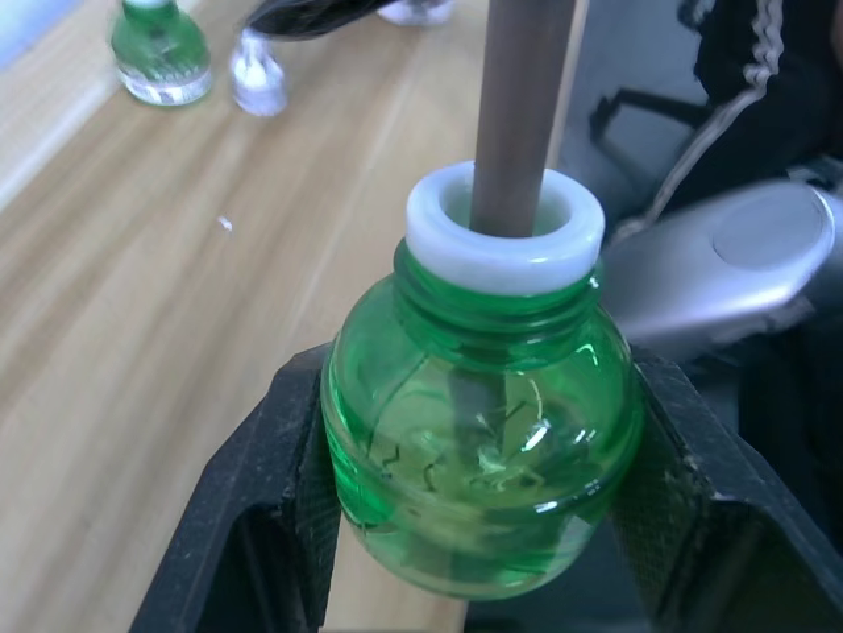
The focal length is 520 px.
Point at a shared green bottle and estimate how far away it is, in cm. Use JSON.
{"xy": [484, 405], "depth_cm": 6.2}
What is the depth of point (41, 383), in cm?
20.6
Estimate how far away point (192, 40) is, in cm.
25.6
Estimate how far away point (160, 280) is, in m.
0.23
